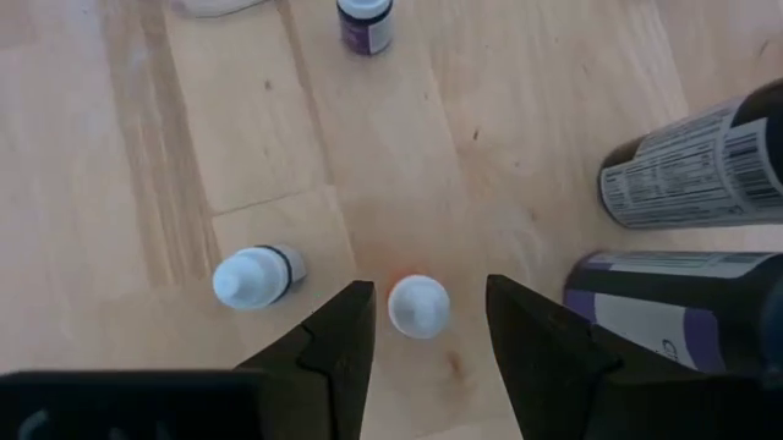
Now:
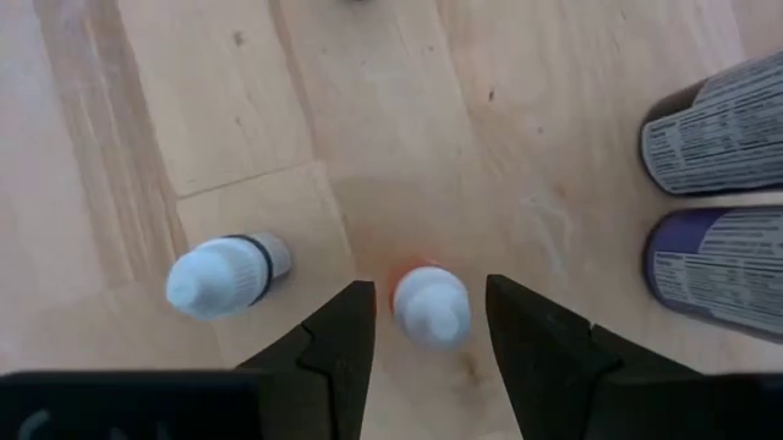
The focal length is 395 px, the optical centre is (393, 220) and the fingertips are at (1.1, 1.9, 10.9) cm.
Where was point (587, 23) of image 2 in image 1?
[556, 78]
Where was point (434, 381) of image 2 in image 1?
[422, 377]
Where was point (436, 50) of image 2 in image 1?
[430, 98]
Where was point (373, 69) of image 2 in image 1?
[379, 111]
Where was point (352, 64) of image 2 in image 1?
[361, 107]
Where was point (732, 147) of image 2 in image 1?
[661, 194]
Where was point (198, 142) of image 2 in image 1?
[232, 169]
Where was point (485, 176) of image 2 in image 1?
[469, 201]
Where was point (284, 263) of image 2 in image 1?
[300, 269]
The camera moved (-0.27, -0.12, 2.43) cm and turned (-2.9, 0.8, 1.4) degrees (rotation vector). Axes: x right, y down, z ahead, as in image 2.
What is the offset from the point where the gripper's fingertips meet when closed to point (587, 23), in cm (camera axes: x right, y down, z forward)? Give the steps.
Match in image 1: (556, 78)
Lens distortion: small
Without the rotation = (556, 78) rotated by (2.9, -0.8, -1.4) degrees = (549, 52)
Disparity in x = 549 - 587 = -38 px
Pixels from centre = 549 - 393 = 156 px
Depth = (focal length * move right - pixels from centre * move ahead) / disparity = (395 * (-0.27) - 156 * 2.43) / (-38) = (-106.65 - 379.08) / (-38) = -485.73 / (-38) = 12.8 cm
Right of the camera ~ 6.4 cm
Down from the camera ~ -6.5 cm
Offset = (right, down, depth) - fingertips = (6.4, -6.5, 12.8) - (1.1, 1.9, 10.9) = (5.3, -8.4, 1.9) cm
Between the fingers? no
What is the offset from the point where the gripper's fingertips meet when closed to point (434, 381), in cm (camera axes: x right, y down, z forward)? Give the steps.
Match in image 1: (422, 377)
Lens distortion: small
Without the rotation = (422, 377) rotated by (2.9, -0.8, -1.4) degrees = (419, 353)
Disparity in y = 353 - 381 = -28 px
Pixels from centre = 353 - 220 = 133 px
Depth = (focal length * move down - pixels from centre * move ahead) / disparity = (395 * (-0.12) - 133 * 2.43) / (-28) = (-47.4 - 323.19) / (-28) = -370.59 / (-28) = 13.2 cm
Right of the camera = (x - centre x) * depth / focal length = (434 - 393) * 13.2 / 395 = 1.4 cm
Down from the camera = (y - centre y) * depth / focal length = (381 - 220) * 13.2 / 395 = 5.4 cm
Offset = (right, down, depth) - fingertips = (1.4, 5.4, 13.2) - (1.1, 1.9, 10.9) = (0.3, 3.5, 2.3) cm
Between the fingers? no
